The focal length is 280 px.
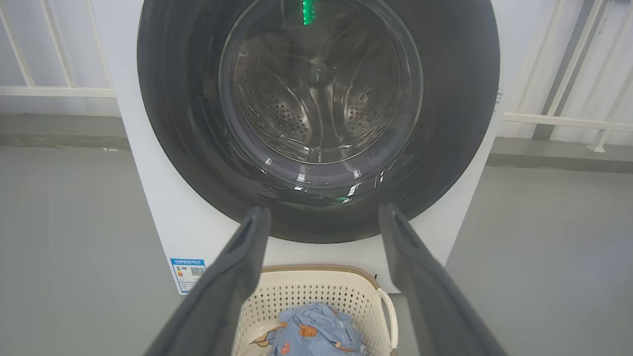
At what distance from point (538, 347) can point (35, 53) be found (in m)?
1.786

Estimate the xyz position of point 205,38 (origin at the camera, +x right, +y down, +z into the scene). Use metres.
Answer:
(-0.138, -0.173, 0.340)

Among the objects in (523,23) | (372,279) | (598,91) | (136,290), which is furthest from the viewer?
(598,91)

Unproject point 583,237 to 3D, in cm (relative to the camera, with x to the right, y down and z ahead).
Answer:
(87.0, 19.6, 83.7)

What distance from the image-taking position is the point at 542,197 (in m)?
1.041

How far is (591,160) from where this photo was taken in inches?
48.96

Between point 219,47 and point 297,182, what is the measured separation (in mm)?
232

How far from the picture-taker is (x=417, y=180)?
42.4 centimetres

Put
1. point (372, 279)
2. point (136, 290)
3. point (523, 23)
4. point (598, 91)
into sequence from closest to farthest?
point (523, 23), point (372, 279), point (136, 290), point (598, 91)

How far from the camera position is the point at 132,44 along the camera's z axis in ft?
1.155

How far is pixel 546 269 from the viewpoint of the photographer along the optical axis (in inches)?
28.21

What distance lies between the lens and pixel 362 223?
0.461 meters

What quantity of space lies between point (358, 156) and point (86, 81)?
3.939 feet

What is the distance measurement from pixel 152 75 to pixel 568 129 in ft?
6.083

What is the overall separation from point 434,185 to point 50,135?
140.1 centimetres

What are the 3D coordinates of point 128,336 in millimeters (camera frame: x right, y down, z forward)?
(-356, 301, 544)

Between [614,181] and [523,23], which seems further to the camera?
[614,181]

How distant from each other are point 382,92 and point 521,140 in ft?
4.588

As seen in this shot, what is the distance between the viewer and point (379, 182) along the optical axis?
0.448 m

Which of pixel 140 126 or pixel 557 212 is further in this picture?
pixel 557 212

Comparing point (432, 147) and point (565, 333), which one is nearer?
point (432, 147)

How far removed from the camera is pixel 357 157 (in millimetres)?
477

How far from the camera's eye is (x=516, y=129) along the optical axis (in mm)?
1406
